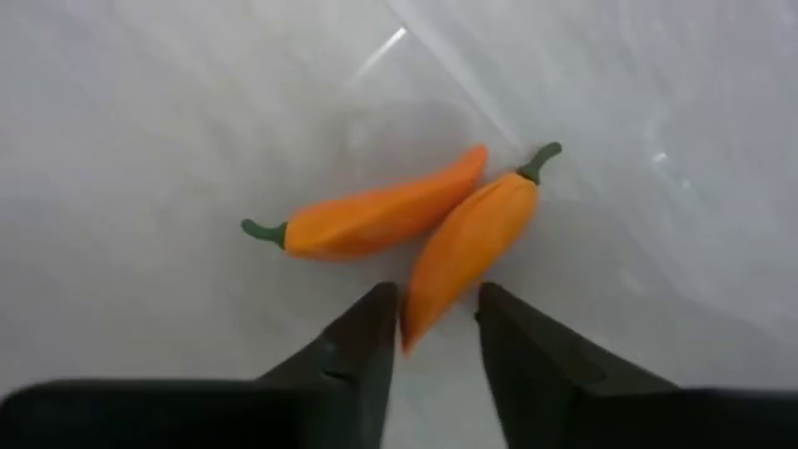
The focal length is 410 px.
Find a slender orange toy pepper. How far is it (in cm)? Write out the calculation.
Pixel: (350, 226)
Edges: (365, 192), (383, 248)
Size in pixels = √((383 − 365)² + (248 − 192)²) = 59 px
Actual size ≈ 1.3 cm
Depth = focal length × actual size ÷ size in pixels = 410 × 1.3 ÷ 59 = 9.0 cm
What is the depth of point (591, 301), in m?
0.10
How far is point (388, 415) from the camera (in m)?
0.11
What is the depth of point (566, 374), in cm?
6.2
